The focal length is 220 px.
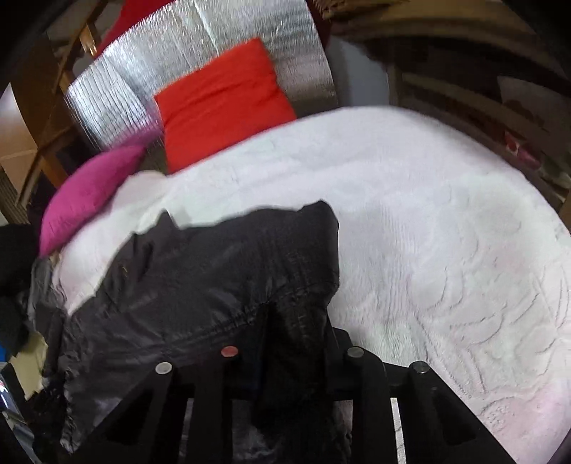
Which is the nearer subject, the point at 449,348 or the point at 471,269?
the point at 449,348

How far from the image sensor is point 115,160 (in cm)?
42.5

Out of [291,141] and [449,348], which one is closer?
[449,348]

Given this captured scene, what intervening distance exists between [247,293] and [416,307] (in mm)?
120

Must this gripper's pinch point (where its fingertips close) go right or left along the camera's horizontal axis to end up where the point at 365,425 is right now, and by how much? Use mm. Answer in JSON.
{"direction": "right", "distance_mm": 20}

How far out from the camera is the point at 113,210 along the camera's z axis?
362 millimetres

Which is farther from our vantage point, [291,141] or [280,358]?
[291,141]

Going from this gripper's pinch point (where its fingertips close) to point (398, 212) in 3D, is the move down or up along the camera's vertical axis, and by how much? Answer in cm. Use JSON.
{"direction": "up", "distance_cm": 7.3}

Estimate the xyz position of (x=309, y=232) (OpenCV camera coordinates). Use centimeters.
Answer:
(1.4, -1.2, 14.8)

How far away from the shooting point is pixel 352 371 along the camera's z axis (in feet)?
0.230

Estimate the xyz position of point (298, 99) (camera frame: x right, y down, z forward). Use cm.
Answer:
(3.2, -53.0, 63.5)

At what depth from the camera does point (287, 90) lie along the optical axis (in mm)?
607

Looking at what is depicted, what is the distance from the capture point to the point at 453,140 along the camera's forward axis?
0.804ft

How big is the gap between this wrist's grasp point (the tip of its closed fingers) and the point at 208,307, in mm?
59

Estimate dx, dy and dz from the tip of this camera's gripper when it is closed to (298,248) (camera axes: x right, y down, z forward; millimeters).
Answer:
(5, -38, 12)

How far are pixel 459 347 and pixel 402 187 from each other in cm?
17.0

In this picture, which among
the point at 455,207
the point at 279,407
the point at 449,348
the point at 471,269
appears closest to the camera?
the point at 279,407

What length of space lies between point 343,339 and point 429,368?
0.040 meters

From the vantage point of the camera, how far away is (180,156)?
0.474m

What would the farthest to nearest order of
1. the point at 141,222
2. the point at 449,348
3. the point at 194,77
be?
1. the point at 194,77
2. the point at 141,222
3. the point at 449,348

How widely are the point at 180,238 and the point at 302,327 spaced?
19.5cm

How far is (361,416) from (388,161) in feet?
0.903

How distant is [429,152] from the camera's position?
23.4 cm

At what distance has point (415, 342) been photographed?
12.3 cm

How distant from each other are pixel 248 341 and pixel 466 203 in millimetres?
235

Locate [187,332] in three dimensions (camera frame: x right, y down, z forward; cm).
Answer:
(-7.3, 5.8, 13.7)

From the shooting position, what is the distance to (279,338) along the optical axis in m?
0.108
